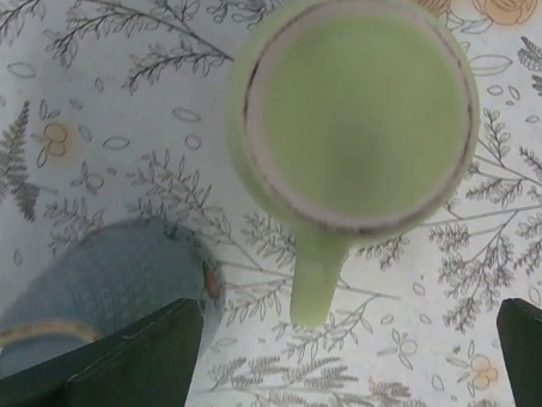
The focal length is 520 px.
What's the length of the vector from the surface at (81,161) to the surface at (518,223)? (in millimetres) Around 193 millimetres, point to point.
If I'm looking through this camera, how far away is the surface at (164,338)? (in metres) The surface at (164,338) sits about 0.124 metres away.
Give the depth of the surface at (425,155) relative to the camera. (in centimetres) Roughly 12.1 centimetres.
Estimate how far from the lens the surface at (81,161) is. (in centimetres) The depth is 23.4 centimetres.
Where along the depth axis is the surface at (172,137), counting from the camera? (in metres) 0.229 metres from the camera.
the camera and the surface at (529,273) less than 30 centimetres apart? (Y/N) Y
